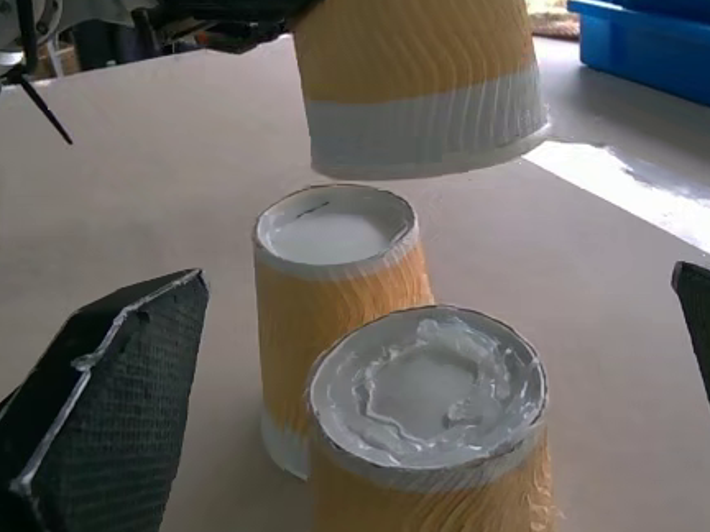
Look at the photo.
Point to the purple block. not in this picture
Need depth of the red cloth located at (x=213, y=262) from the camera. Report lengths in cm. not in this picture
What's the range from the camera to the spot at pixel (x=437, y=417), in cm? 13.9 cm
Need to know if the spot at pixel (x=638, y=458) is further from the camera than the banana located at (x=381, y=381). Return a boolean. not in view
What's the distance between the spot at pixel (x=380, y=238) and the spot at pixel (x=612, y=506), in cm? 10.7 cm
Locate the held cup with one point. (x=414, y=4)
